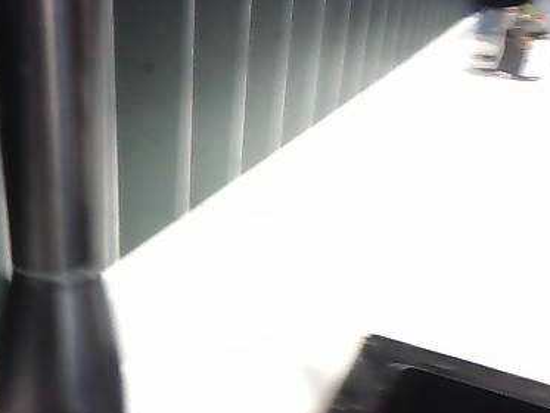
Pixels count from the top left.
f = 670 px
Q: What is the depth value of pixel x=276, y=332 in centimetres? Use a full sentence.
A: By my estimate, pixel x=276, y=332 is 41.3 cm from the camera.
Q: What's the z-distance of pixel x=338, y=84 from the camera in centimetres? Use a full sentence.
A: From the viewpoint of this photo, pixel x=338, y=84 is 70.0 cm away.
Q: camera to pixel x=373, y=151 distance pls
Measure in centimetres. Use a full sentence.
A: From the lens, pixel x=373, y=151 is about 78.1 cm away.
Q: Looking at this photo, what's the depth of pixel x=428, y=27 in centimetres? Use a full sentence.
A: From the lens, pixel x=428, y=27 is about 111.2 cm away.
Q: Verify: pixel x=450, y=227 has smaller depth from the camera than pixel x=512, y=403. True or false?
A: false
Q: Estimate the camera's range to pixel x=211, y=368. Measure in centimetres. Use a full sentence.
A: By my estimate, pixel x=211, y=368 is 37.4 cm from the camera.
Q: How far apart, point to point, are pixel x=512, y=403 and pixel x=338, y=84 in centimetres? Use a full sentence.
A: The segment joining pixel x=512, y=403 and pixel x=338, y=84 has a length of 40.9 cm.
